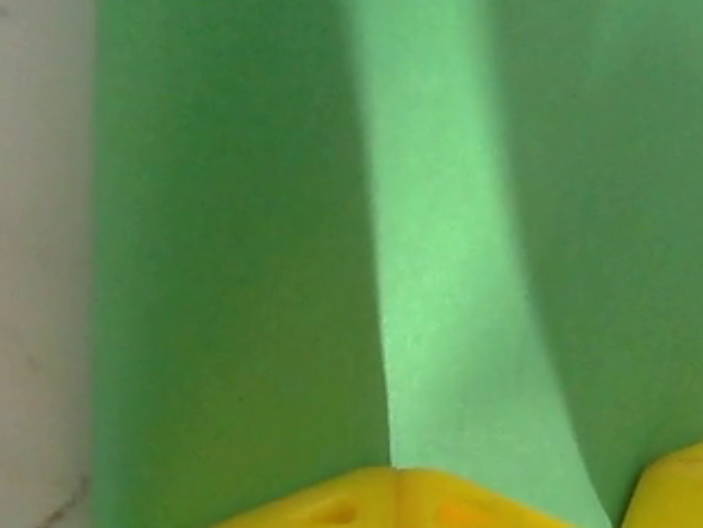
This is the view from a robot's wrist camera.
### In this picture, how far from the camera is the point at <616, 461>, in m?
about 0.116 m

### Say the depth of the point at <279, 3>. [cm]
about 7.0 cm

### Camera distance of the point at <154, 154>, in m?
about 0.068 m

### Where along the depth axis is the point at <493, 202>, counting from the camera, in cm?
about 9.0 cm

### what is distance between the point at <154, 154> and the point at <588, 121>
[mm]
about 51 mm

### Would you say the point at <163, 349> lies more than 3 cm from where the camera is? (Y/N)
Y

